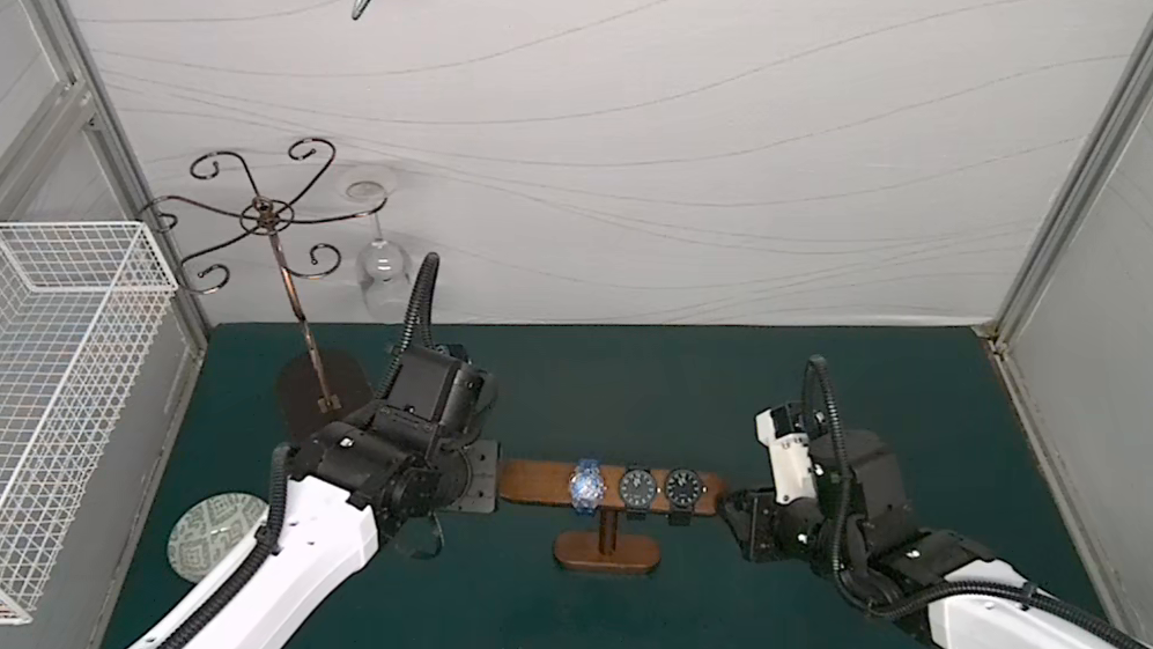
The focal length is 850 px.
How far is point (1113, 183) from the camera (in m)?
1.044
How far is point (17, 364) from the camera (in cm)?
76.7
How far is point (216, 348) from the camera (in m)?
1.231
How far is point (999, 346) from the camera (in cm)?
126.2
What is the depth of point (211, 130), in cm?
102.4
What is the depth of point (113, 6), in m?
0.894
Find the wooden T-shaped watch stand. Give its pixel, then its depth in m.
(520, 480), 0.892 m
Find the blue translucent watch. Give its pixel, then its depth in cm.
(586, 487), 87.0 cm
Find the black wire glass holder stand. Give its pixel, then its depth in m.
(324, 391), 1.113 m
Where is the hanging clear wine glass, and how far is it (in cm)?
(385, 268), 99.2 cm
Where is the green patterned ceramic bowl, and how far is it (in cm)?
(207, 529), 99.2 cm
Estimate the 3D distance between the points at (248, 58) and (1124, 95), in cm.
99.6
